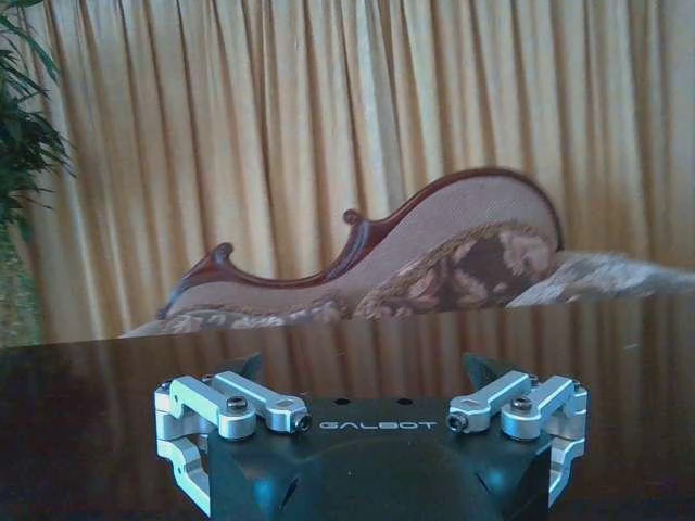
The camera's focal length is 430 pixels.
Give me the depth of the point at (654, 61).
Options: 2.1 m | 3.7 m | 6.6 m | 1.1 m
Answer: 2.1 m
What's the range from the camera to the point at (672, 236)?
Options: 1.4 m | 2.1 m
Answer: 2.1 m
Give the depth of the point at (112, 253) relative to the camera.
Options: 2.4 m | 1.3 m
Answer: 2.4 m
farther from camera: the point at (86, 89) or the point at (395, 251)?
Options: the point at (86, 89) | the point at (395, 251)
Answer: the point at (86, 89)
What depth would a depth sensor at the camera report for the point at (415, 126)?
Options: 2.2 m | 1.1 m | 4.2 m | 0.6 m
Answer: 2.2 m
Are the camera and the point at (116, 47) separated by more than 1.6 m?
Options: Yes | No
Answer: Yes
